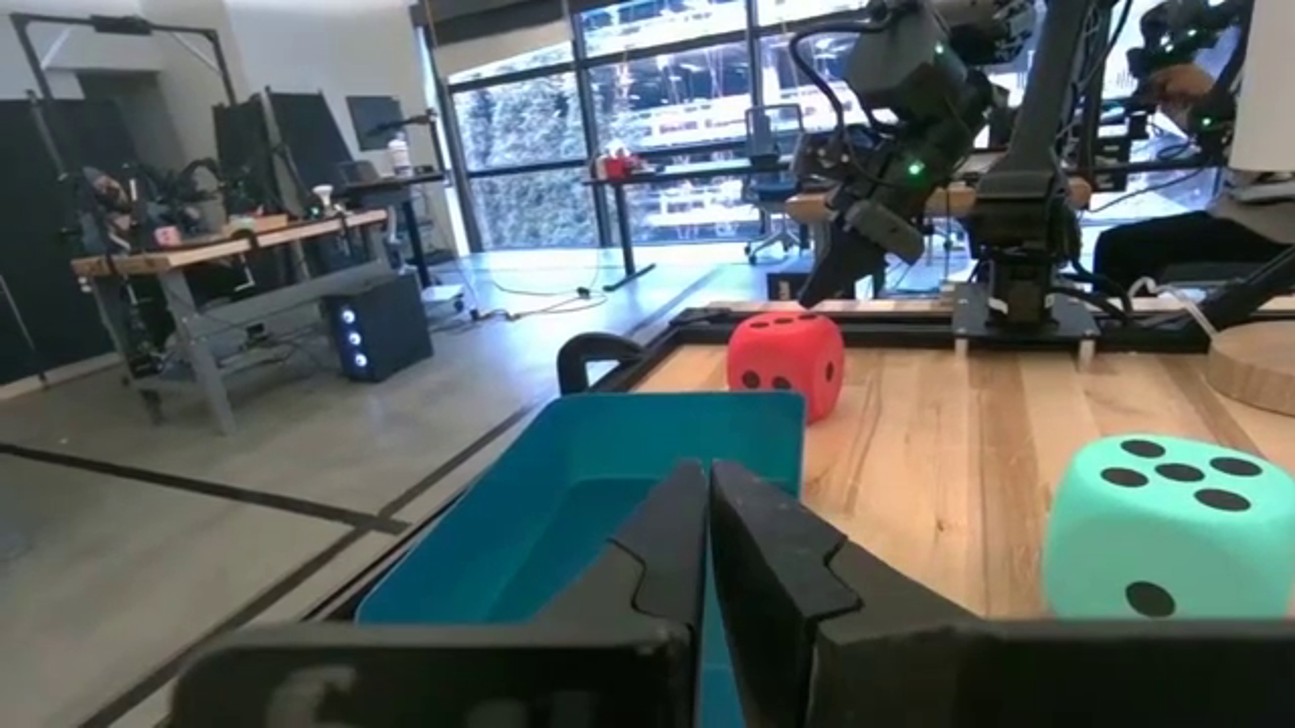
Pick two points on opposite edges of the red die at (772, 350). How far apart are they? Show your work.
Physical span ≈ 10.7 cm
Endpoints: (732, 334), (843, 380)
Span in pixels = √((843 − 732)² + (380 − 334)²) = 120 px
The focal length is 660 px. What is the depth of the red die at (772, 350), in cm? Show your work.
Depth = focal length × physical span ÷ span in pixels = 660 × 10.7 ÷ 120 = 58.8 cm
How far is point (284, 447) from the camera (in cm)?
282.6
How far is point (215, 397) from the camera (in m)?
3.015
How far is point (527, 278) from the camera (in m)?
5.115
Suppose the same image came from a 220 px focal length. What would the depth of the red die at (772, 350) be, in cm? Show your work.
Depth = focal length × physical span ÷ span in pixels = 220 × 10.7 ÷ 120 = 19.6 cm
